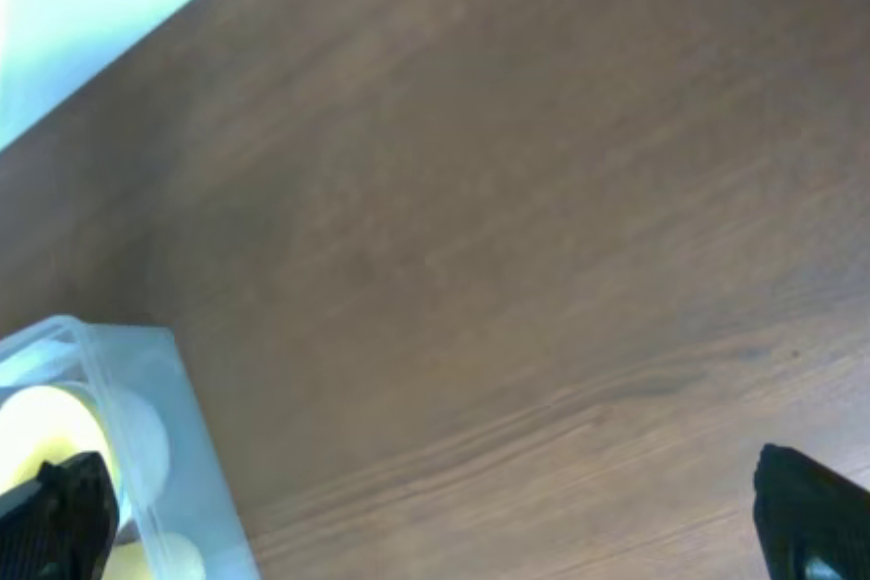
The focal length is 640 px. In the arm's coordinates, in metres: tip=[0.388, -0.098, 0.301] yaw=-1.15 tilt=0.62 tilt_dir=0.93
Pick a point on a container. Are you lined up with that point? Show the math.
Container: at (161, 422)
Going straight down, the gripper lands at: (590, 361)
Offset right in the image ≈ -0.289 m
Offset up in the image ≈ -0.048 m
Image right, in the arm's axes = (cos(yaw), sin(yaw)) = (cos(-1.15), sin(-1.15)) = (0.408, -0.913)
Image up, in the arm's axes = (-sin(yaw), cos(yaw)) = (0.913, 0.408)
Move = offset right * image right + offset up * image up = -0.289 * (0.408, -0.913) + (-0.048) * (0.913, 0.408) = (-0.162, 0.244) m
New position = tip + move = (0.388, -0.098) + (-0.162, 0.244) = (0.226, 0.146) m
Length of the move = sqrt((-0.162)^2 + 0.244^2) = 0.293 m
Lined up (within 0.02 m)? 0.293 >= 0.02, so no
